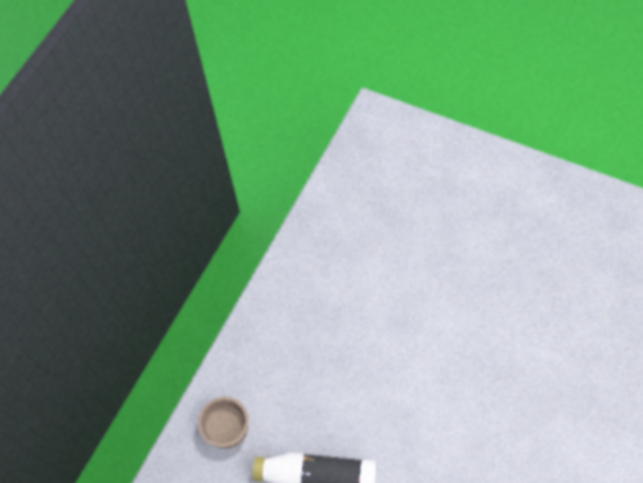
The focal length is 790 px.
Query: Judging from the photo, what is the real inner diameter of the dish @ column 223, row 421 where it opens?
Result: 5.5 cm.
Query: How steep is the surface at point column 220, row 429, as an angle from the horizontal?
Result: 1°.
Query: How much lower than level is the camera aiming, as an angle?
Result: 62°.
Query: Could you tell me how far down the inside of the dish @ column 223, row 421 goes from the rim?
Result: 2.0 cm.
